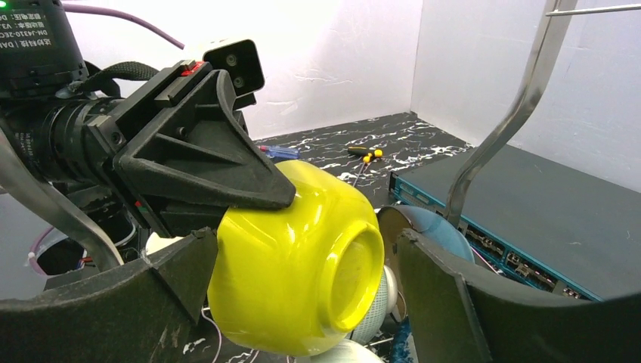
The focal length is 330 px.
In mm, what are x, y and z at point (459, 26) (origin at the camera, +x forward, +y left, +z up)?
(777, -332, 380)

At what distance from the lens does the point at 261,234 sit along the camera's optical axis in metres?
0.147

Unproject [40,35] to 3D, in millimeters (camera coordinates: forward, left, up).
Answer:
(183, 159, 84)

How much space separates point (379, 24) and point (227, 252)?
2.726ft

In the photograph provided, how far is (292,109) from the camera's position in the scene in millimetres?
834

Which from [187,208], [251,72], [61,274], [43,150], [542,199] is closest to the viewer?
[187,208]

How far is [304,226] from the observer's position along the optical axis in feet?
0.483

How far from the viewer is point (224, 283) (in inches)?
5.89

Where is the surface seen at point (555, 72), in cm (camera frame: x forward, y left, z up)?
(60.8, -44.1, 21.0)

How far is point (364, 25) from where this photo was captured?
31.97 inches

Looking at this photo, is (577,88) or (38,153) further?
(577,88)

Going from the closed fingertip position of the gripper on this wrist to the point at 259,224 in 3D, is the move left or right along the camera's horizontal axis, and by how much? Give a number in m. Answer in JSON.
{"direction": "left", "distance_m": 0.020}

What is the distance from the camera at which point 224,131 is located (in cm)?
18.4

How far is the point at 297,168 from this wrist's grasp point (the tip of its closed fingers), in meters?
0.043

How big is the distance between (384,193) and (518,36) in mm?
432

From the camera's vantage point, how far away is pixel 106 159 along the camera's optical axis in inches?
6.67

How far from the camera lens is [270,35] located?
0.725m

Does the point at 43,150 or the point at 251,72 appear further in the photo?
the point at 251,72

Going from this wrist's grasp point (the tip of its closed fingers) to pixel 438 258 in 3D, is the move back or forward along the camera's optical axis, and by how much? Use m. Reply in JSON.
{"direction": "back", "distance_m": 0.052}

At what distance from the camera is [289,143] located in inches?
31.24

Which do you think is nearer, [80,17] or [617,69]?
[617,69]

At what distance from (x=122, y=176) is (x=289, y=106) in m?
0.694

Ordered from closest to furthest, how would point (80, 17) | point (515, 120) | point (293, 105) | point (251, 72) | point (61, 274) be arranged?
1. point (251, 72)
2. point (515, 120)
3. point (61, 274)
4. point (80, 17)
5. point (293, 105)

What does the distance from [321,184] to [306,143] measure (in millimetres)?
631

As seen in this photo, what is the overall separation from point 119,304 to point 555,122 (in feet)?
2.505

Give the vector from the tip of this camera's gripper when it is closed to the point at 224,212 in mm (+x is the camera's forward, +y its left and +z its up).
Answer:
(11, 39, 4)

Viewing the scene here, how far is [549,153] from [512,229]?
306 millimetres
